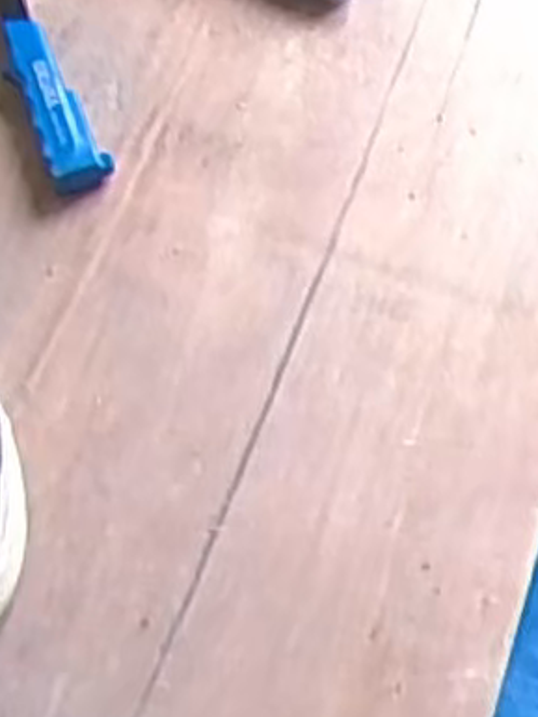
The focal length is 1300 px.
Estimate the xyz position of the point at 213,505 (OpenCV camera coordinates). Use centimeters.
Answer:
(-2.4, 6.3, 58.6)

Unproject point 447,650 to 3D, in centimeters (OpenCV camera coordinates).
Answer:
(7.5, 12.1, 55.5)

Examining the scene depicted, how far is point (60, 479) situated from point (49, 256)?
116 mm

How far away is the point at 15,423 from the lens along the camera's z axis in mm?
604

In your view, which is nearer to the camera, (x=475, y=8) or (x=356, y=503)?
(x=356, y=503)

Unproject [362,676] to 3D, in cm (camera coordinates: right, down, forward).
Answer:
(3.9, 13.0, 55.3)

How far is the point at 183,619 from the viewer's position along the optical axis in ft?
1.859

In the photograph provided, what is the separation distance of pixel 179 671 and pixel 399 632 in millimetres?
92

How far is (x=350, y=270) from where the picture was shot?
2.062 ft

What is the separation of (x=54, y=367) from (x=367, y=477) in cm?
15.4

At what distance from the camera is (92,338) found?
2.048 ft

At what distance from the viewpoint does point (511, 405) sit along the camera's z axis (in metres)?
0.596

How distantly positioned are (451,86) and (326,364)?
171mm

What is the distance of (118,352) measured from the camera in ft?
2.035

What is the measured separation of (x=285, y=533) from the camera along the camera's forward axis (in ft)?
1.907

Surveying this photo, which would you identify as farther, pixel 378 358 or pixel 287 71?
pixel 287 71

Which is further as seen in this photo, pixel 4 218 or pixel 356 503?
pixel 4 218

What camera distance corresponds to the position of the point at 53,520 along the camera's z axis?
1.923ft

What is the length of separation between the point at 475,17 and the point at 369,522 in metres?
0.288

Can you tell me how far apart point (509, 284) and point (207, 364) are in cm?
14.9

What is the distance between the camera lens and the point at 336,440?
0.596 meters
